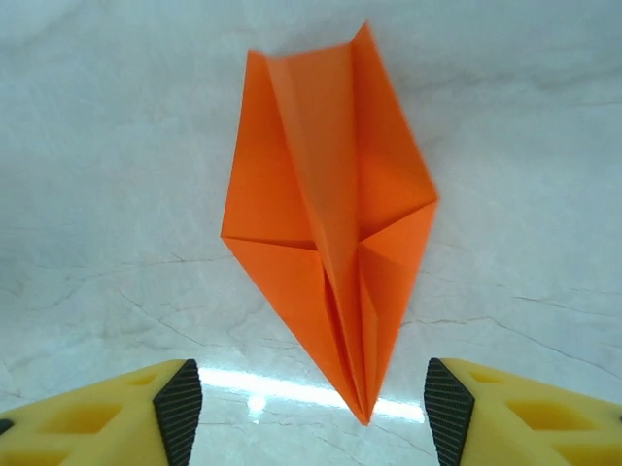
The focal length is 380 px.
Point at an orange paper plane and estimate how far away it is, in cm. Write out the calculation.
Position in the image: (333, 198)
Opposite edges: (309, 354), (357, 34)
Size in pixels = √((357 − 309)² + (354 − 34)²) = 324 px
Real size ≈ 16.4 cm
Distance from the camera = focal length × real size / size in pixels = 380 × 16.4 / 324 = 19.2 cm
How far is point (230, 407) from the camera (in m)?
0.224
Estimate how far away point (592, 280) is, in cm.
18.8
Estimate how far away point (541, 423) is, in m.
0.069
